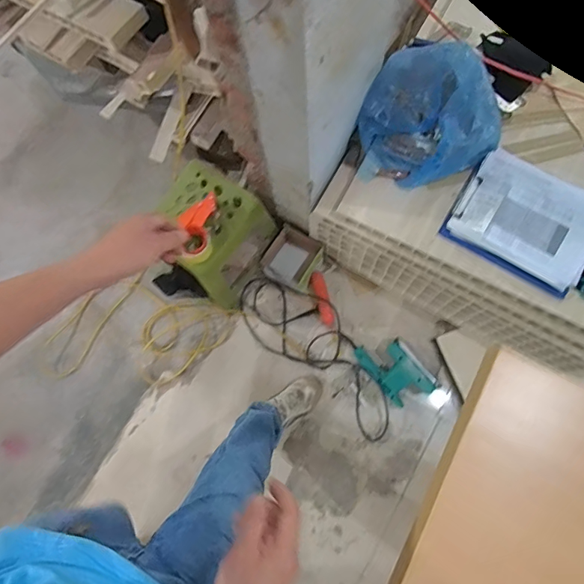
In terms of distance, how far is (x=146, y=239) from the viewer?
51.5 centimetres

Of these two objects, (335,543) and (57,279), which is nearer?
(57,279)

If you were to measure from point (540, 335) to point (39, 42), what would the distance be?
1.587 meters

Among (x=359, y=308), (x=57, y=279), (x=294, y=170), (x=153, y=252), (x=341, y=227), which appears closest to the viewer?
(x=57, y=279)

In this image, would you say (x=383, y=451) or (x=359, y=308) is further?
(x=359, y=308)

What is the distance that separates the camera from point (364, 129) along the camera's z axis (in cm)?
108.8

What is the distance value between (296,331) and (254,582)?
949mm

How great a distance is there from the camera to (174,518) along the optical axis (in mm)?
707

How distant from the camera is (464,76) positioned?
3.093ft

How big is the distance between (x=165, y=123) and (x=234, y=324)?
620 mm

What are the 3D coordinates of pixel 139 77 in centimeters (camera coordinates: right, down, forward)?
(-40.6, -57.1, 114.2)

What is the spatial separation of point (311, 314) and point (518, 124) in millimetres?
753

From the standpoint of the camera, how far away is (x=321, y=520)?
121.7 cm

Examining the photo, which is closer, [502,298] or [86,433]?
[502,298]

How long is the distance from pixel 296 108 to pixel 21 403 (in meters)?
1.239

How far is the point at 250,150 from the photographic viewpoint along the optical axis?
103.3 cm

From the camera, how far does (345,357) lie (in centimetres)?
130.9

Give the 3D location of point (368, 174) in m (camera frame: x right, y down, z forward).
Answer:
(0.188, -0.289, 1.051)

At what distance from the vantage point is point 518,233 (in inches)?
38.67

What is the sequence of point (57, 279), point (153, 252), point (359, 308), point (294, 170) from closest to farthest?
point (57, 279) < point (153, 252) < point (294, 170) < point (359, 308)

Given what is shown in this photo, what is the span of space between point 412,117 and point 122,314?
102.5 centimetres

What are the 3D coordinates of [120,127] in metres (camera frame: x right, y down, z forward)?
(-0.602, -0.575, 1.502)

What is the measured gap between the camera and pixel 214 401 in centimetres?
131.4
